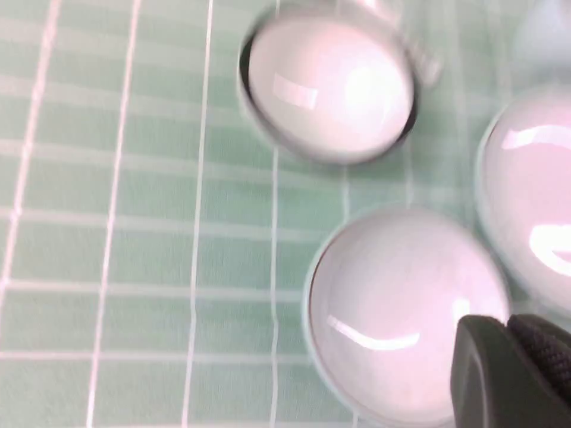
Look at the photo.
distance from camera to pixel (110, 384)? 27.0cm
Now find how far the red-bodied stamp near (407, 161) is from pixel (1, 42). I don't see any red-bodied stamp in this image.
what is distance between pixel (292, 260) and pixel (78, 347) 12.3cm
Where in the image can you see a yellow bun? This photo doesn't show any yellow bun.
